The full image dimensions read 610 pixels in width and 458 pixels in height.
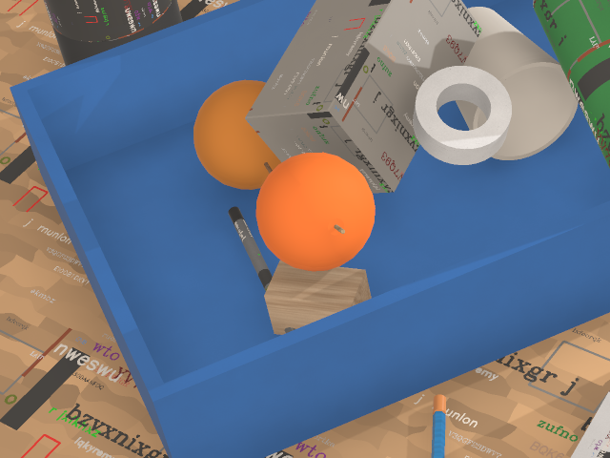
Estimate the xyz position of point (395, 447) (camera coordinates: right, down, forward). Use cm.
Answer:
(4.9, 11.8, 101.6)

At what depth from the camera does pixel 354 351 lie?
1.001 m

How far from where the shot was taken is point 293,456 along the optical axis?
3.357 feet

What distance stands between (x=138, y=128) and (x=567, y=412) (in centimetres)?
37.1

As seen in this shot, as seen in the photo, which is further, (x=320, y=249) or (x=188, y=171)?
(x=188, y=171)

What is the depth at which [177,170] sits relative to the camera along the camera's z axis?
1.208 m

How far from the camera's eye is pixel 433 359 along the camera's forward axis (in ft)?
3.374

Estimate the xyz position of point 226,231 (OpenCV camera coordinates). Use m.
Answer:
(-0.049, 0.001, 1.159)

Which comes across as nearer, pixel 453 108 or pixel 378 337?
pixel 378 337

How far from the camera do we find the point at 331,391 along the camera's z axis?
1014mm

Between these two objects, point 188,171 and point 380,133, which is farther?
point 188,171

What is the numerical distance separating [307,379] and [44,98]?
298 mm

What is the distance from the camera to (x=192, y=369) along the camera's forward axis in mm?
1079

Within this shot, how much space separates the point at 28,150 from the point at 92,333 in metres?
0.188

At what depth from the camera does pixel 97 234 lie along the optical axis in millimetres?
1177

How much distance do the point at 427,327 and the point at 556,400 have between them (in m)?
0.082

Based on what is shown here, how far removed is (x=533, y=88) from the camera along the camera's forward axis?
1178 millimetres
